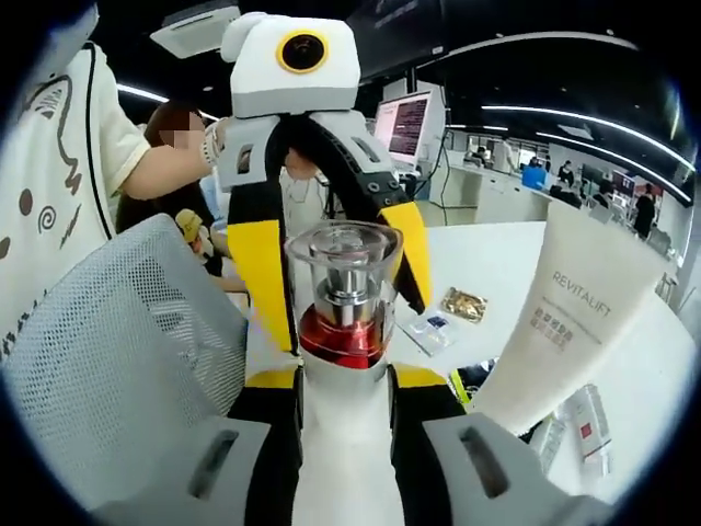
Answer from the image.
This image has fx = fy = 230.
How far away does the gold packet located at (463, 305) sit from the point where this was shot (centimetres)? 29.4 cm
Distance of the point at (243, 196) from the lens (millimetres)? 84 mm
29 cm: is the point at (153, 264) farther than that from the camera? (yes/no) No
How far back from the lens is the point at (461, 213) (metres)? 3.190 m
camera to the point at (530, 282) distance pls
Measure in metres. 0.338 m
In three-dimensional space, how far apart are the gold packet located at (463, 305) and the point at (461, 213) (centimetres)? 341.1 cm
